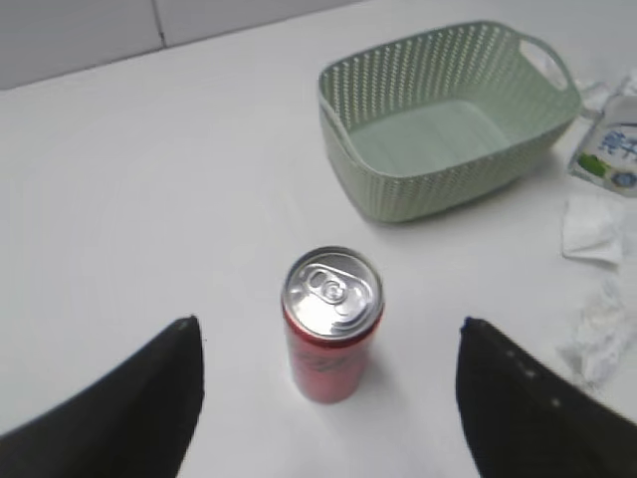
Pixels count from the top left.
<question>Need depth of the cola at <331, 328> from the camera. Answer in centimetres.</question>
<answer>23.2</answer>
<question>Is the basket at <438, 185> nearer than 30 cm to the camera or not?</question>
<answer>no</answer>
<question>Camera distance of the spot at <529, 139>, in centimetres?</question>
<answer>39.9</answer>
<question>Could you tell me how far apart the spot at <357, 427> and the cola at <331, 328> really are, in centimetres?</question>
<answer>15.5</answer>
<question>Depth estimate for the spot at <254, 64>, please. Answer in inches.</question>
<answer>21.0</answer>
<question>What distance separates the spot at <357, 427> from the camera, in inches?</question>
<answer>13.9</answer>
